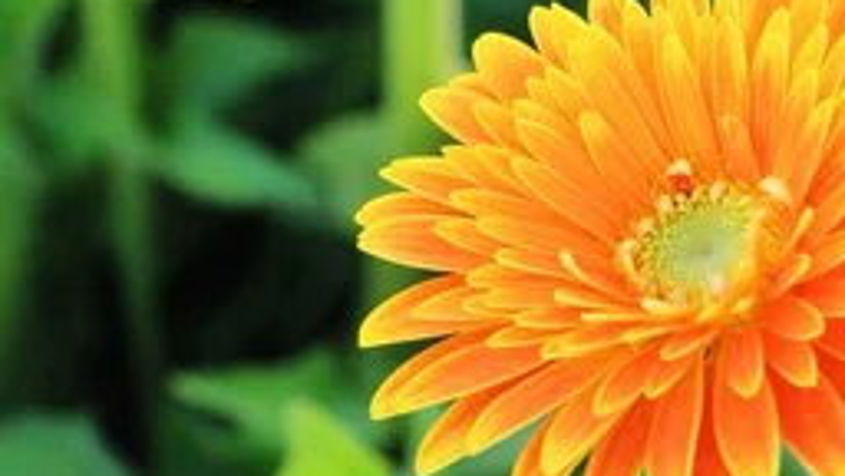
Prompt: How wide is the flower center at column 704, row 242 where the fingers would close on it?
Response: 2.3 centimetres

Prompt: depth of the orange flower disc
A) 58.9 centimetres B) 29.6 centimetres
Response: A) 58.9 centimetres

